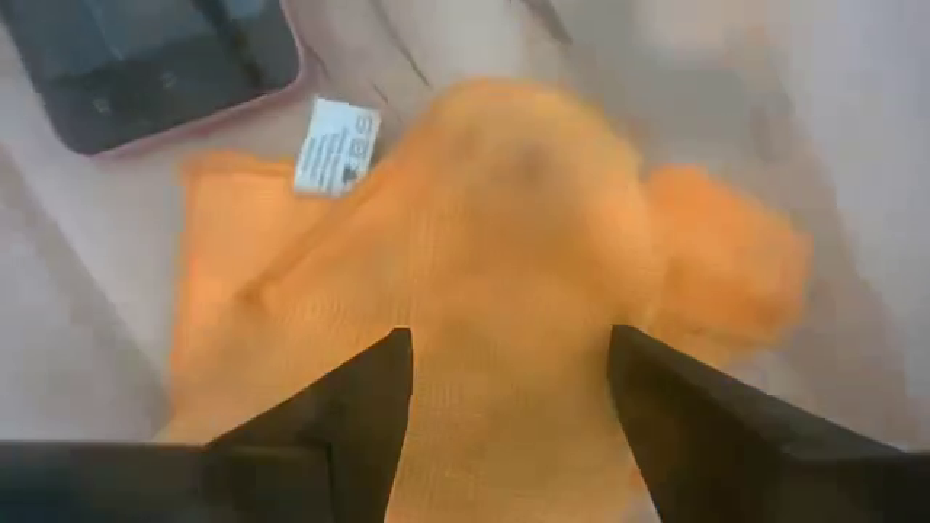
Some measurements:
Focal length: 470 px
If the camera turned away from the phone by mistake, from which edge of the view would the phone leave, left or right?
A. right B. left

B.

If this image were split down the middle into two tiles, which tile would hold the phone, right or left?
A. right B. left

B.

